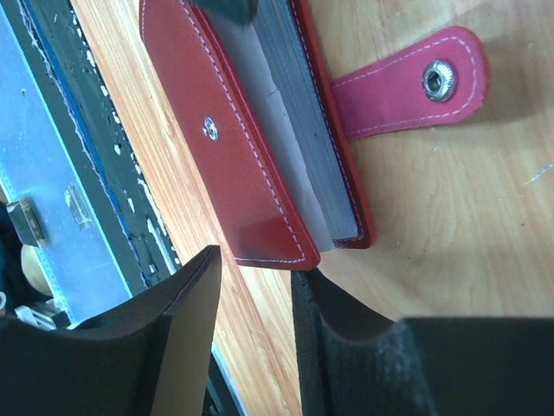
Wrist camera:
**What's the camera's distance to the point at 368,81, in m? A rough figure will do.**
~0.12 m

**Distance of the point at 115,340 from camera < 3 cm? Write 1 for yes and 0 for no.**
0

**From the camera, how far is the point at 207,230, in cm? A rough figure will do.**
~22 cm

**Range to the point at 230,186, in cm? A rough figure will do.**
~13 cm

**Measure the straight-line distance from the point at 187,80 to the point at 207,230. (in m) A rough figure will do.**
~0.11 m

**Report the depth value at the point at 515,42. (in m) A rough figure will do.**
~0.09 m

